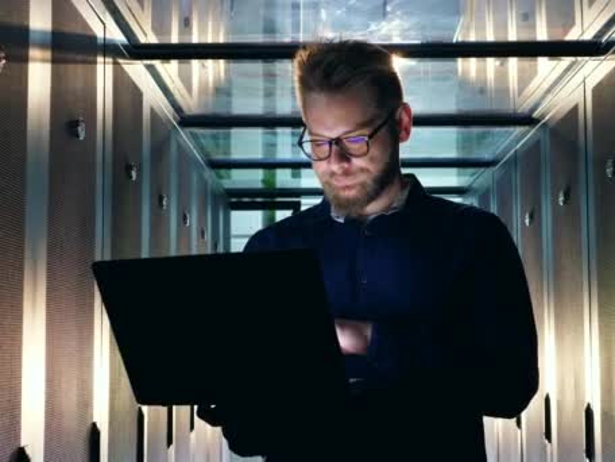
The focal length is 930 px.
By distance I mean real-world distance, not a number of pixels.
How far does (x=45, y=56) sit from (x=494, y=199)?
20.3 ft

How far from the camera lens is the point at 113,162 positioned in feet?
14.8

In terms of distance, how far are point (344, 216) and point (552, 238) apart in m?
4.64

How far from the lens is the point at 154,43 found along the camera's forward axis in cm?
496

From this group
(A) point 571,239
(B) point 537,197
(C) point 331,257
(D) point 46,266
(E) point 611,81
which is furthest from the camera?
(B) point 537,197

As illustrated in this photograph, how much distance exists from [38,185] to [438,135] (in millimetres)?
4639

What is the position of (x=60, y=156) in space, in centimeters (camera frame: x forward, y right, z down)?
(354, -94, -28)

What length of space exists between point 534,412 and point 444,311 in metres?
5.83

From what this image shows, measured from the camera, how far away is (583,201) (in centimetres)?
541

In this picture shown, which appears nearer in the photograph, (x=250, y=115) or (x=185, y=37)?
(x=185, y=37)

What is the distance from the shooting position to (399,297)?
190 centimetres

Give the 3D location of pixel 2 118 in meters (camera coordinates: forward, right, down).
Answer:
(2.83, -0.93, -0.34)

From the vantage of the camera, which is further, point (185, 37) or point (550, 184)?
point (550, 184)

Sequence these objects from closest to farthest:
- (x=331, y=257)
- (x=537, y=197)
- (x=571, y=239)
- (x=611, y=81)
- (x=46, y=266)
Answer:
(x=331, y=257), (x=46, y=266), (x=611, y=81), (x=571, y=239), (x=537, y=197)

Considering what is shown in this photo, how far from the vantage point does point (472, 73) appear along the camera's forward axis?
5628 millimetres

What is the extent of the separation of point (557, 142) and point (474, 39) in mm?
1225

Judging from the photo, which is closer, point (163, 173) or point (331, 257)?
point (331, 257)

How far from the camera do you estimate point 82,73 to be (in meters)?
3.91

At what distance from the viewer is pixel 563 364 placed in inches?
241

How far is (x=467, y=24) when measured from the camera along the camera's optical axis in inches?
200

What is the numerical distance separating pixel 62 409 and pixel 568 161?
11.8ft

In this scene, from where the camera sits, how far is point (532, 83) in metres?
5.94

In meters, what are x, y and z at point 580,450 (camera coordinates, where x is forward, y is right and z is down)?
(5.58, 1.65, 1.33)
